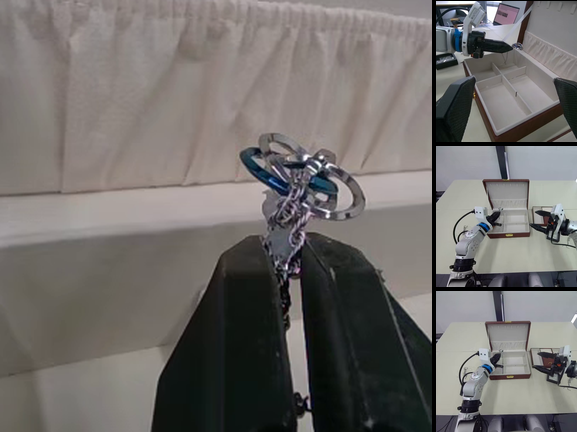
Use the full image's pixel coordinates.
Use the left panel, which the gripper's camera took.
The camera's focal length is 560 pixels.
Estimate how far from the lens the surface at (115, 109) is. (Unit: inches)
Its depth is about 6 in.
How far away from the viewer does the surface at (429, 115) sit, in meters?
The camera is 0.21 m from the surface at (429, 115).
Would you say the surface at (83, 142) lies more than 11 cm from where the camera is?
yes
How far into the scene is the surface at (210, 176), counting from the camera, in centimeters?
Close to 18 cm.
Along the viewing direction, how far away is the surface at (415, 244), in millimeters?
It's 203 mm away.
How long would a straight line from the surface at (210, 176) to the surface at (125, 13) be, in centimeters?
About 6 cm apart.
